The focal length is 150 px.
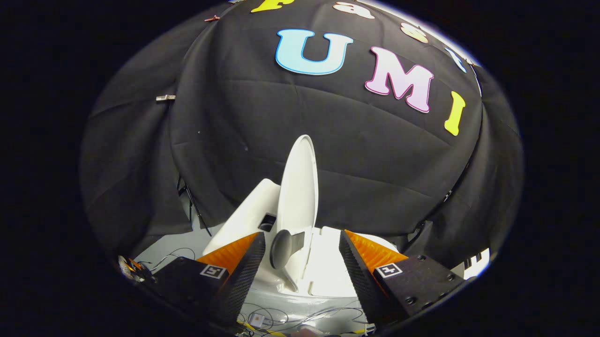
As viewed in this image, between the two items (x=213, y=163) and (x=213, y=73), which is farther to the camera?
(x=213, y=163)

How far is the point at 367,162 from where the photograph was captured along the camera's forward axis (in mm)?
701

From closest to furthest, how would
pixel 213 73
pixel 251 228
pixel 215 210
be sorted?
pixel 251 228 → pixel 213 73 → pixel 215 210

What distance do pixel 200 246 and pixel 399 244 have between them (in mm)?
1981

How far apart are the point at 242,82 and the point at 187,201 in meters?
1.357

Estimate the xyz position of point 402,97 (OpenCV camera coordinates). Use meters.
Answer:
(0.473, -0.406, 0.518)

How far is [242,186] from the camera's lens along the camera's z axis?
880 mm

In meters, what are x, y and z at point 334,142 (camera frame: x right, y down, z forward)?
(0.140, -0.149, 0.672)

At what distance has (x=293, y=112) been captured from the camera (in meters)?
0.619

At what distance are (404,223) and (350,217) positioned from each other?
49.3 centimetres

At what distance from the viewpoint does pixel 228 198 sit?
3.326ft

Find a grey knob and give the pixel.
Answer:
(281,249)

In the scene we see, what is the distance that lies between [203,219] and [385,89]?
1.746 metres

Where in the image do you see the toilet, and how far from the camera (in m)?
(263, 220), 0.387 m

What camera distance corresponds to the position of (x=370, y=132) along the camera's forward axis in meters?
0.629

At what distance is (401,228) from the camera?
936mm

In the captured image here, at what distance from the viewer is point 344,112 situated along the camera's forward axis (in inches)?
23.59

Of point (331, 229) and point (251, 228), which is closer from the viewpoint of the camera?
point (251, 228)

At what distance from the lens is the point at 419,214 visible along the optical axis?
2.773 ft
